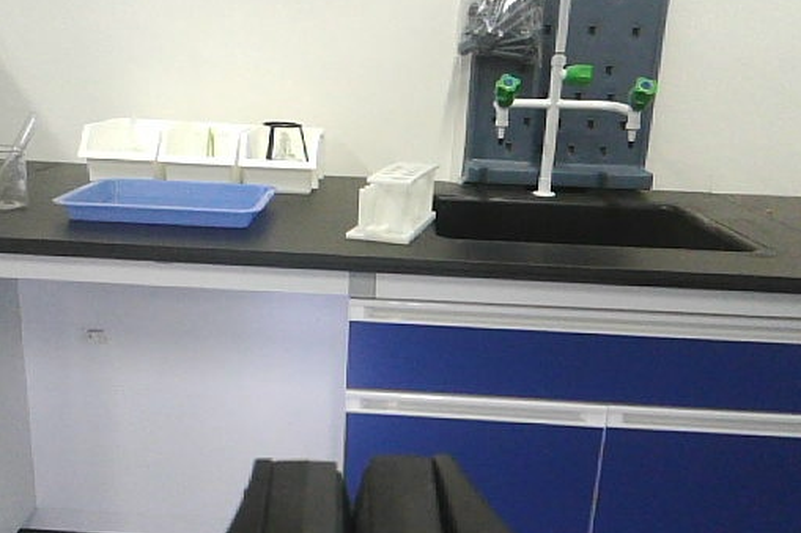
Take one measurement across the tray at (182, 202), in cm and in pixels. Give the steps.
Actual span ≈ 33.0 cm
Opposite edges: (57, 197), (265, 206)
Apparent span = √((265 - 57)² + (206 - 197)²) = 208 px
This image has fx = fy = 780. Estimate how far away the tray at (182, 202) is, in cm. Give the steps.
Depth = focal length × actual span / apparent span = 780 × 33.0 / 208 = 123.8 cm
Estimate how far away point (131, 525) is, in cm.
168.8
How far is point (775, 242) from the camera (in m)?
1.278
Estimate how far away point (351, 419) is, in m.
1.189
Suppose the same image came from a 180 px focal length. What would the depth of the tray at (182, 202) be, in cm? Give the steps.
Depth = focal length × actual span / apparent span = 180 × 33.0 / 208 = 28.6 cm
